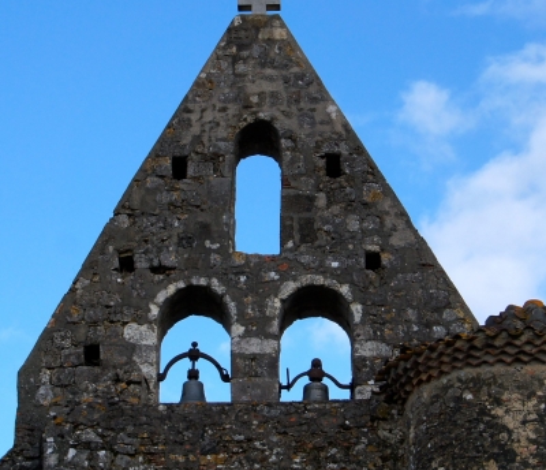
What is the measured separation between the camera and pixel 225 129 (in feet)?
65.1

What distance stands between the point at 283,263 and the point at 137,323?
1.55 m

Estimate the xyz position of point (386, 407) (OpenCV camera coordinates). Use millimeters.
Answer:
(1055, 1599, 17893)

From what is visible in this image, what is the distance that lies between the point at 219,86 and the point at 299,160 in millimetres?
1246

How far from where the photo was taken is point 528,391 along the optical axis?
16.6 meters

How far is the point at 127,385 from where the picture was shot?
18437mm

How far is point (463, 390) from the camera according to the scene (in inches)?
662

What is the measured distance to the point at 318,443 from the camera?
702 inches

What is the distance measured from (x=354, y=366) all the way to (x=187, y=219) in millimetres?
2305

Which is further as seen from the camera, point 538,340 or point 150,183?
point 150,183

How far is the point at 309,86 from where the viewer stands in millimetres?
20156

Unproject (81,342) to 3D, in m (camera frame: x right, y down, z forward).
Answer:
(-1.85, 1.04, 18.70)

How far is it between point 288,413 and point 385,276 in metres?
1.84

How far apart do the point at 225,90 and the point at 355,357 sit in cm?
336

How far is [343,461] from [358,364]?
1.13 m

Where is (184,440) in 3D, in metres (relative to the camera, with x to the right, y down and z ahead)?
(-0.81, 1.90, 17.87)

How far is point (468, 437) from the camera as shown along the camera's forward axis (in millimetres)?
16606

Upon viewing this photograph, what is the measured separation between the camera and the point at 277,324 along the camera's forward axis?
18696 mm

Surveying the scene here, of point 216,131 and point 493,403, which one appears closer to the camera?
point 493,403

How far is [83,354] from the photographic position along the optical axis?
735 inches
